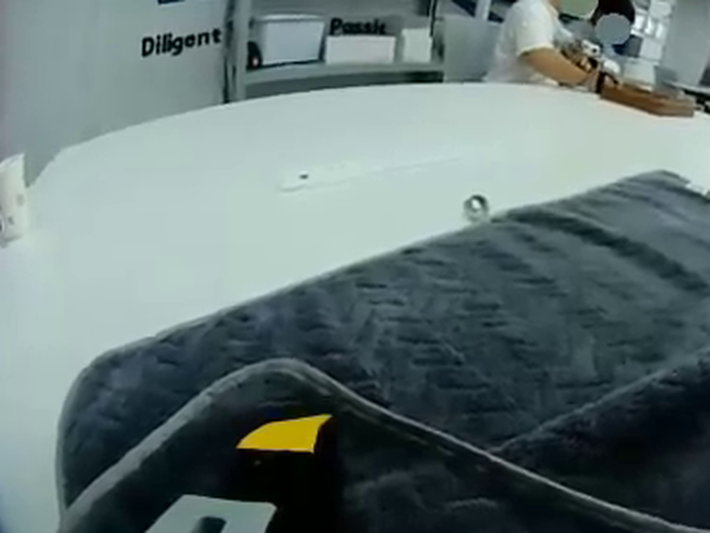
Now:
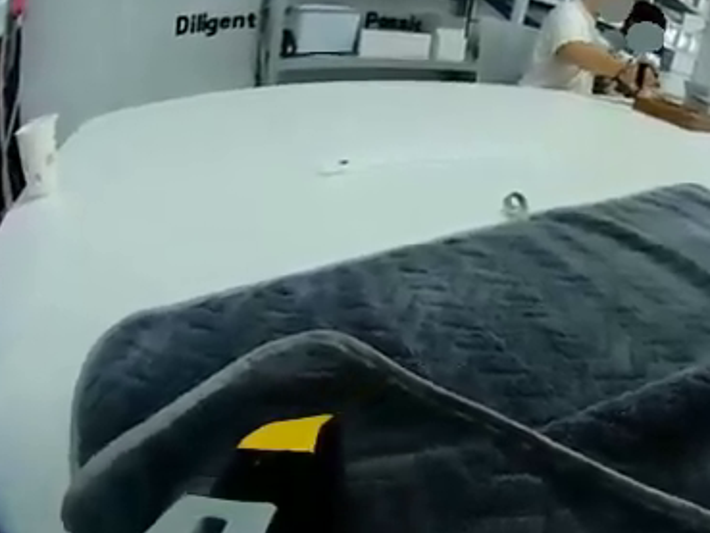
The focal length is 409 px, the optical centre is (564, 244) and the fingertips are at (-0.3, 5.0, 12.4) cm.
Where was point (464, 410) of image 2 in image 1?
[417, 434]
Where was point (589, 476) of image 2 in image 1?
[547, 496]
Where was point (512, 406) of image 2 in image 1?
[472, 424]
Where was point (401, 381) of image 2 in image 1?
[354, 408]
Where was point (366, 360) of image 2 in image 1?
[320, 388]
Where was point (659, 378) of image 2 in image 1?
[625, 383]
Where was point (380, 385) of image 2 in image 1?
[335, 411]
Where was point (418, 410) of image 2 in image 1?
[374, 435]
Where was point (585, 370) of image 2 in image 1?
[547, 379]
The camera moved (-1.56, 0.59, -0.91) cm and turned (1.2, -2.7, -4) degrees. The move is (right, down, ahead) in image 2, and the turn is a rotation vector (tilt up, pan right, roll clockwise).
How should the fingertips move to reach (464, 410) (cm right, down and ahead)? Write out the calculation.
In image 1: (417, 434)
Lens distortion: too large to triangulate
Estimated depth ≈ 15.1 cm
Right of the camera ≈ -4.0 cm
Down from the camera ≈ 6.7 cm
From the fingertips = (right, down, depth) − fingertips = (-4.0, 6.7, 15.1) − (-0.3, 5.0, 12.4) = (-3.7, 1.7, 2.7) cm
Would closing now pinch that exact spot? no
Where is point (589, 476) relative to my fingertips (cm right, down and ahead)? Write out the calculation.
In image 1: (547, 496)
Lens distortion: too large to triangulate
Estimated depth ≈ 13.7 cm
Right of the camera ≈ 0.9 cm
Down from the camera ≈ 8.8 cm
From the fingertips = (right, down, depth) − fingertips = (0.9, 8.8, 13.7) − (-0.3, 5.0, 12.4) = (1.2, 3.8, 1.3) cm
Would closing now pinch that exact spot? no
